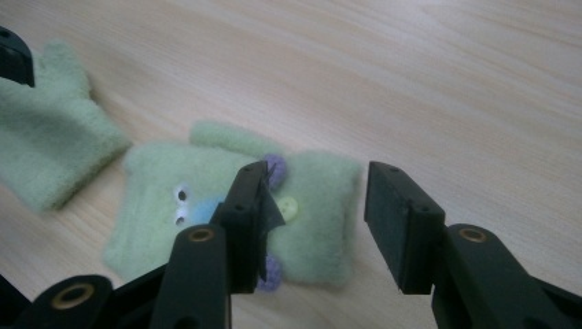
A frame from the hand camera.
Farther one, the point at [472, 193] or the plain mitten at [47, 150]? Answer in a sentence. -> Comparing the point at [472, 193] with the plain mitten at [47, 150], the object at greater depth is the plain mitten at [47, 150].
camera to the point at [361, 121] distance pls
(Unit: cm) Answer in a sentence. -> The camera is separated from the point at [361, 121] by 15.9 centimetres.
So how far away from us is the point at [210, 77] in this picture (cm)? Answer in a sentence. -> From the lens, the point at [210, 77] is about 18.4 centimetres away.
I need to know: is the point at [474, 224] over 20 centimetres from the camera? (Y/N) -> N
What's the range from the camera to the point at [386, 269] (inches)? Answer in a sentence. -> The point at [386, 269] appears at a camera distance of 5.2 inches.
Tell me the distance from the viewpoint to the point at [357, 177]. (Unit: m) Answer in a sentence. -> From the viewpoint of this photo, the point at [357, 177] is 0.146 metres away.
